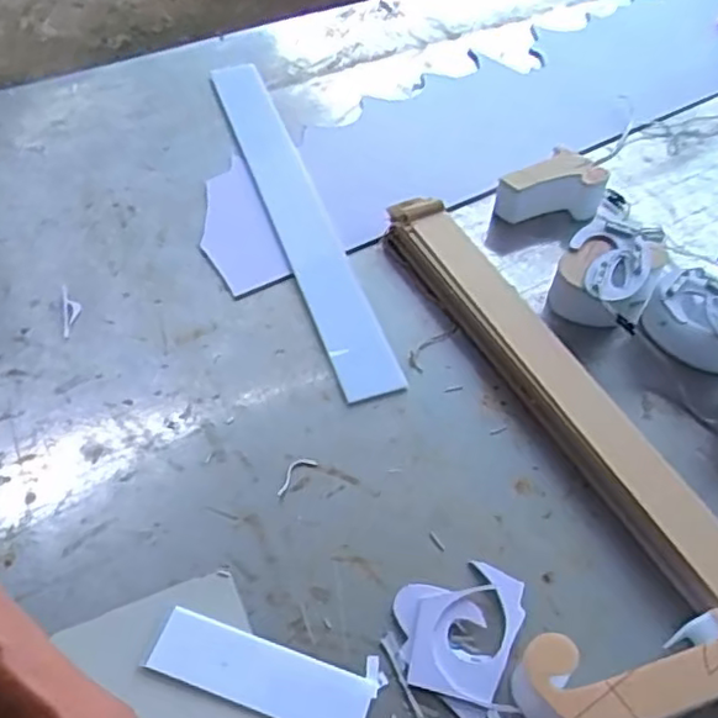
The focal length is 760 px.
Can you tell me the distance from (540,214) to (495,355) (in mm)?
186

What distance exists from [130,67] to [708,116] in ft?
2.113

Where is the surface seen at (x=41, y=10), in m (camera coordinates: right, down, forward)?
(-0.982, -1.078, 2.356)

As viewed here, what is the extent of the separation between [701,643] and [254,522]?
0.941 feet

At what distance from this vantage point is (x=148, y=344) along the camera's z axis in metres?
0.609

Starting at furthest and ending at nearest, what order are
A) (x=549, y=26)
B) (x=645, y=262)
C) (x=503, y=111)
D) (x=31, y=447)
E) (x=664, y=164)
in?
(x=549, y=26) > (x=503, y=111) > (x=664, y=164) > (x=645, y=262) > (x=31, y=447)

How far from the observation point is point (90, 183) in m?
0.725

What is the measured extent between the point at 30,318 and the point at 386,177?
42.5 centimetres

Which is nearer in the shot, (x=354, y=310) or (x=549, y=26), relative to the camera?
(x=354, y=310)

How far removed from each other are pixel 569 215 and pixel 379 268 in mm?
198

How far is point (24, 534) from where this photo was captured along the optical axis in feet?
1.677

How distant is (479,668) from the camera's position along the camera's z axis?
1.525ft

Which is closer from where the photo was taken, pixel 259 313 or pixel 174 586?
pixel 174 586

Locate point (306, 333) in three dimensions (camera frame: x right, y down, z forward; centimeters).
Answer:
(-4.3, -2.1, 62.8)

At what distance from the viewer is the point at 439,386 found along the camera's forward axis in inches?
23.42

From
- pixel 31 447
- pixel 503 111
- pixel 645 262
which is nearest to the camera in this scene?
pixel 31 447

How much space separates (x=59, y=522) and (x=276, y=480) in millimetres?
149

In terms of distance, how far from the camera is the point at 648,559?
508mm

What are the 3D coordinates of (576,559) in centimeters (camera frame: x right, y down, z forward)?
(14.7, 13.5, 51.5)

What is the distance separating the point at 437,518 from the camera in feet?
1.729

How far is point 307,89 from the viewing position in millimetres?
841

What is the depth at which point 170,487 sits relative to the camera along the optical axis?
53.7 cm

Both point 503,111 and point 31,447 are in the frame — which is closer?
point 31,447
